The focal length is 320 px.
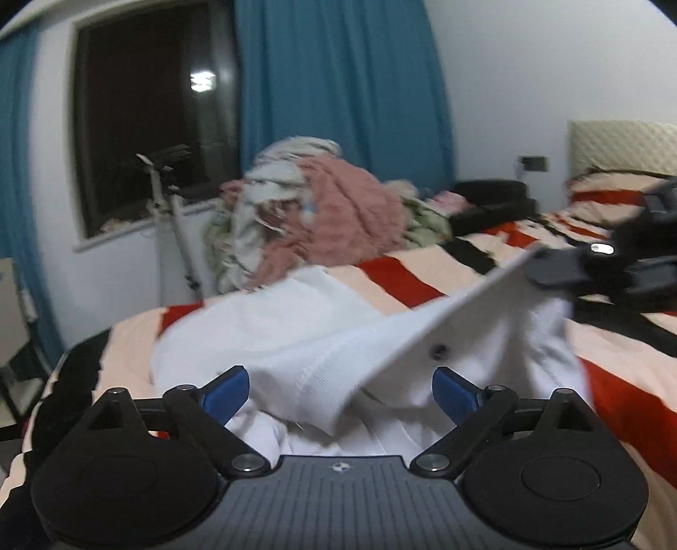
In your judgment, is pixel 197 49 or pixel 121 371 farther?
pixel 197 49

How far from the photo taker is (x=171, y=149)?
142.9cm

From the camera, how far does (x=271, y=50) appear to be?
1.290 m

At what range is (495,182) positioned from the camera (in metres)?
1.633

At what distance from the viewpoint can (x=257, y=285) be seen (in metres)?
1.149

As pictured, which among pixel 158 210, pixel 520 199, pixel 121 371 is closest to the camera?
pixel 121 371

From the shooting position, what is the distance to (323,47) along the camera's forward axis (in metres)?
1.421

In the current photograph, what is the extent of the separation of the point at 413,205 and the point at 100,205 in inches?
65.79

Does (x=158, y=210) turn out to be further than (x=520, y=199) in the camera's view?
No

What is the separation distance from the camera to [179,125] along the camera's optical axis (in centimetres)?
140.8

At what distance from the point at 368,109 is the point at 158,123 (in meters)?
1.219

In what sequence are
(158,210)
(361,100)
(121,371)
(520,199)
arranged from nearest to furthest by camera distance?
(121,371) < (158,210) < (520,199) < (361,100)

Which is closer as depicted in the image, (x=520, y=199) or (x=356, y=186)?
(x=356, y=186)

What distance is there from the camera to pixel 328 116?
1570 millimetres

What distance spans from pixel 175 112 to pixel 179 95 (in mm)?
107

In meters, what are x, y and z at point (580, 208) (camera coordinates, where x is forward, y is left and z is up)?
(0.977, -0.956, 0.354)

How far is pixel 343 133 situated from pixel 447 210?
2.466 feet

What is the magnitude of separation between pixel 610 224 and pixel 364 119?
1.407 meters

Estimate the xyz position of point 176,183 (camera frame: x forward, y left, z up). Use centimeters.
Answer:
(149.6, 93.2, 62.4)

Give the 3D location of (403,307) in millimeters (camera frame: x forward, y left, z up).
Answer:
(483, -91, -18)

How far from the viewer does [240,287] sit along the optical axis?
3.861 ft

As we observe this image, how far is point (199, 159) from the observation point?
1.517 metres

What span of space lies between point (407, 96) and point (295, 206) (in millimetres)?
1226
